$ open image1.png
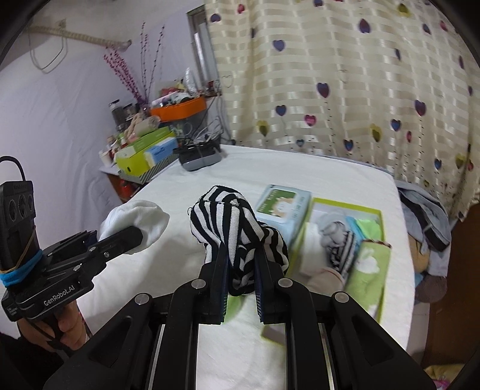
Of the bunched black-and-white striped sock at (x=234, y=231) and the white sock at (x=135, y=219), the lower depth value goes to the bunched black-and-white striped sock.
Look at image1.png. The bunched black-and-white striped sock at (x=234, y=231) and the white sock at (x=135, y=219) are 9.1 centimeters apart.
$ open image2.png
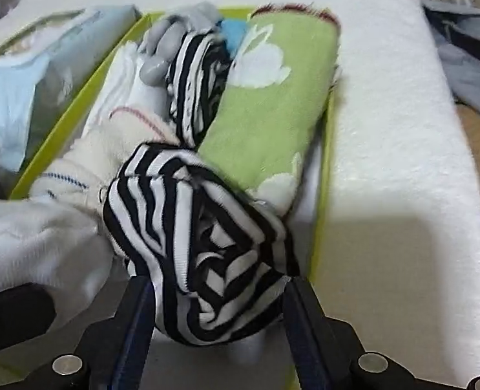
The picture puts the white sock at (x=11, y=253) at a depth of 11.9 centimeters.
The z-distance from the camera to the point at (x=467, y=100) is 47.1 centimeters.
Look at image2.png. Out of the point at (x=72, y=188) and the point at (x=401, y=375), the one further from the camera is the point at (x=72, y=188).
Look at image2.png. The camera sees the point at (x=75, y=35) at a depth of 23.7 centimeters.
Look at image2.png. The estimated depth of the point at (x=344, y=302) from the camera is 16.5 centimeters.
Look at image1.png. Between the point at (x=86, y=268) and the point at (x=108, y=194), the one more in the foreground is the point at (x=86, y=268).
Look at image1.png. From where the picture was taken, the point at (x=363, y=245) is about 22.3 centimeters away.
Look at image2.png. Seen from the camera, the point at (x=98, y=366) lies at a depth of 7.8 centimeters.
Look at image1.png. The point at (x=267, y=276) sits 8.4 centimeters from the camera.
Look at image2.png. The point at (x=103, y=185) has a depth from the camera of 16.5 centimeters.
